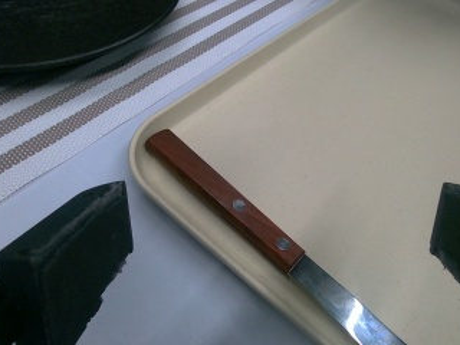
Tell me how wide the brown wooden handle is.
approx. 1.3 cm
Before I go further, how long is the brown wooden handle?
approx. 9.8 cm
